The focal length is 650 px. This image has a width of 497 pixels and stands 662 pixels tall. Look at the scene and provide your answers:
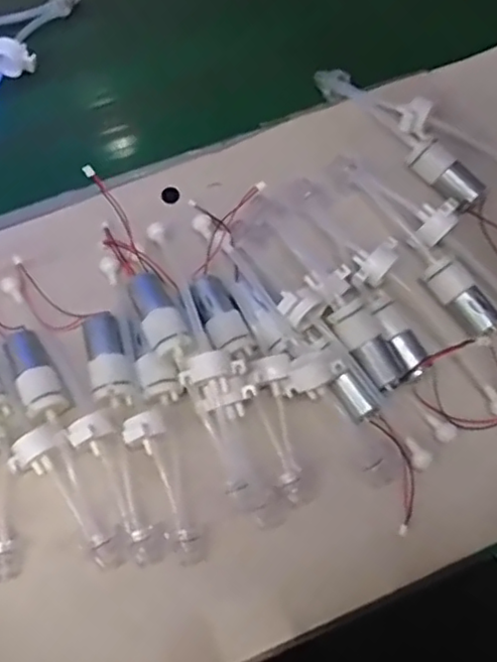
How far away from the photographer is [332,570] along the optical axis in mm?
408

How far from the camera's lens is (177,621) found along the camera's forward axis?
39.9 cm

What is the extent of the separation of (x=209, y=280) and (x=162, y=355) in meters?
0.075

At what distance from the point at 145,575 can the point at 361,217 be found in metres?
0.297

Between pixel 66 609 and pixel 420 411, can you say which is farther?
pixel 420 411

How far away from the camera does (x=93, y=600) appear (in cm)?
39.9

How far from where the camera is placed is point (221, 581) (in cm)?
40.6

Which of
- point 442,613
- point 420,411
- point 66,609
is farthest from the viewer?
point 442,613

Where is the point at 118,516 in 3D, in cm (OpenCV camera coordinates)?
(-8.3, 11.7, 40.8)

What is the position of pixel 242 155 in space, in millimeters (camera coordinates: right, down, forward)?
(-5, -134, 493)

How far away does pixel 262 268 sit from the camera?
17.77 inches

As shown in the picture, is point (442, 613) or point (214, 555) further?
point (442, 613)

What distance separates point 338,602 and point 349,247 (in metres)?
0.233

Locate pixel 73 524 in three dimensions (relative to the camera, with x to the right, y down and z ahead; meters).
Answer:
(-0.111, 0.122, 0.405)

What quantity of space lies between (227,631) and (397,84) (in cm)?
41.0

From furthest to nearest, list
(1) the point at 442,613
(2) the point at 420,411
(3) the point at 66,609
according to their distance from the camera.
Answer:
(1) the point at 442,613 > (2) the point at 420,411 > (3) the point at 66,609

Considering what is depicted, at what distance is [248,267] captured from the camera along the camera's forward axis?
452 millimetres

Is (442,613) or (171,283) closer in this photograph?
(171,283)

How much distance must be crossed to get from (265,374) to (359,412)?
0.223 ft

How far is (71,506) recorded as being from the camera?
40.6 centimetres

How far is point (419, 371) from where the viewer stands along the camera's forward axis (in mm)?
433

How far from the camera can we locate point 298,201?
1.605ft

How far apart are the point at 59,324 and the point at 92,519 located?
5.27 inches
